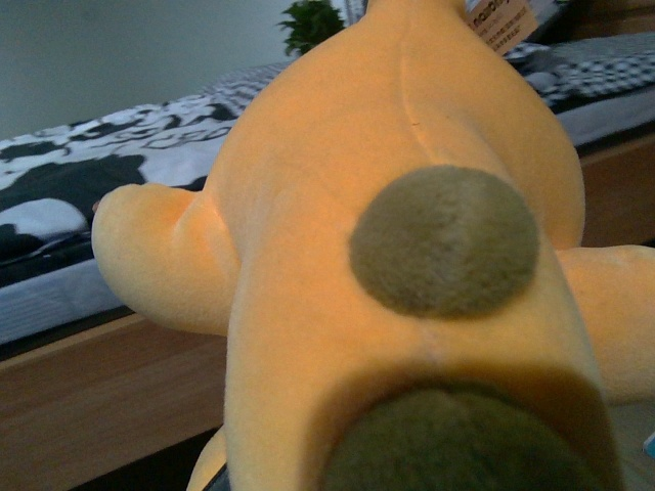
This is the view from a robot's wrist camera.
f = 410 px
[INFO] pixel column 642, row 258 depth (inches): 4.2
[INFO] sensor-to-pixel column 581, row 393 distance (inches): 3.0
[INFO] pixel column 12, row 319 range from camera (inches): 14.6
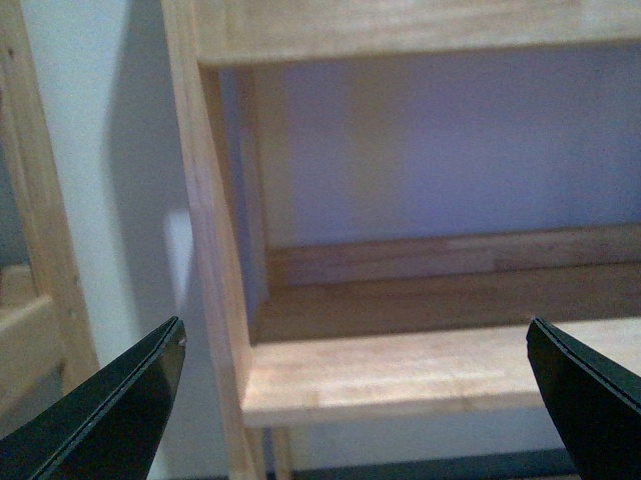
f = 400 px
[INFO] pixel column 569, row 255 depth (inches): 23.0
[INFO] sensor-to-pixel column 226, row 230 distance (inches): 11.6
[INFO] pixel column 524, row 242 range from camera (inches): 22.8
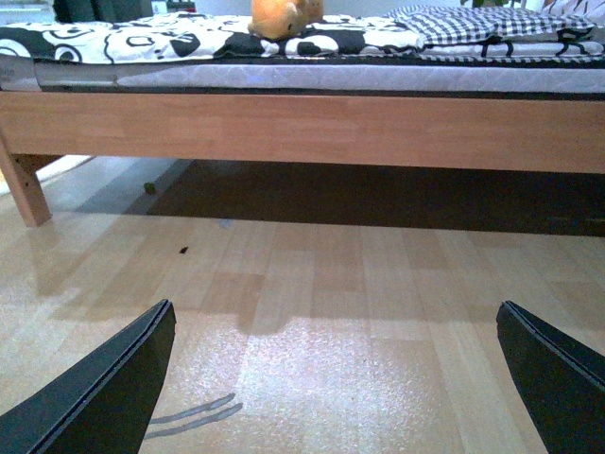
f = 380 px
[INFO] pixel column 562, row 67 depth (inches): 34.8
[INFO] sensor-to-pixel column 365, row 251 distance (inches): 42.0
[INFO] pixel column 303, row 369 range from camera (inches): 29.1
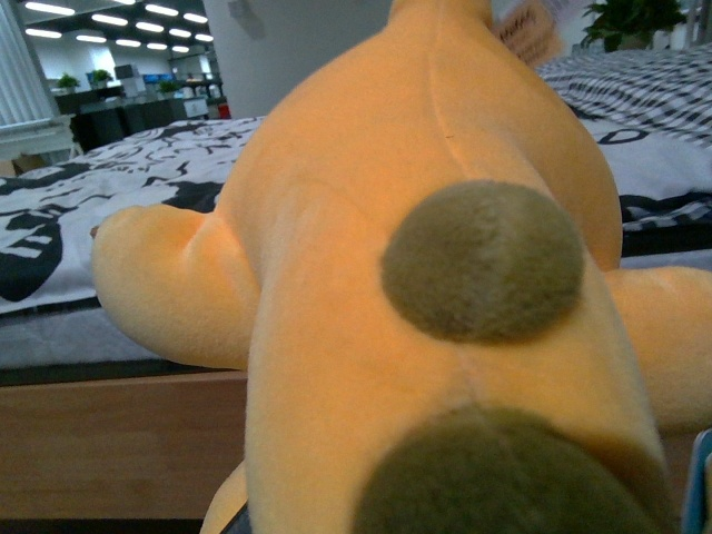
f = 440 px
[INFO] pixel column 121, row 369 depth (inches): 15.4
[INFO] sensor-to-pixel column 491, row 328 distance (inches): 3.4
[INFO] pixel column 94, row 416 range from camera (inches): 16.0
